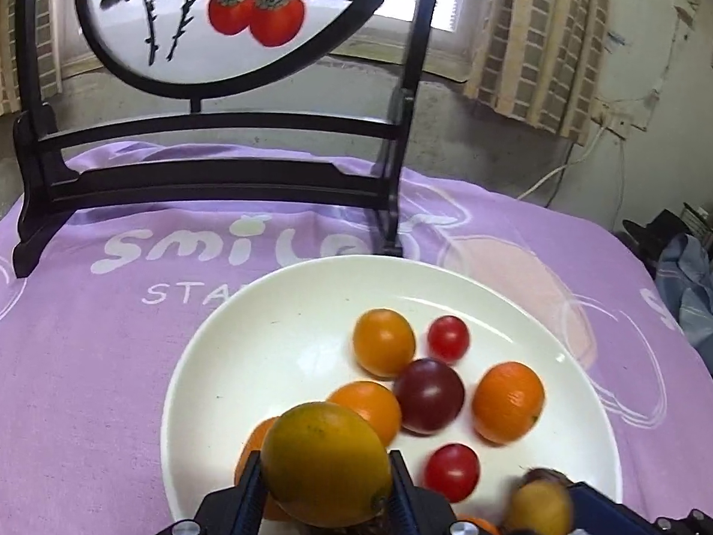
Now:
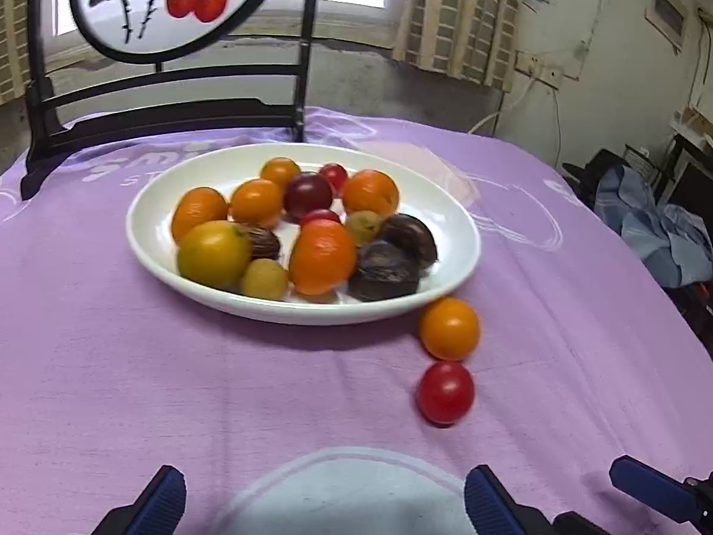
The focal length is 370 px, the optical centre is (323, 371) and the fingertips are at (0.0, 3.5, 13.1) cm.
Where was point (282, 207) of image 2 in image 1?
[399, 424]
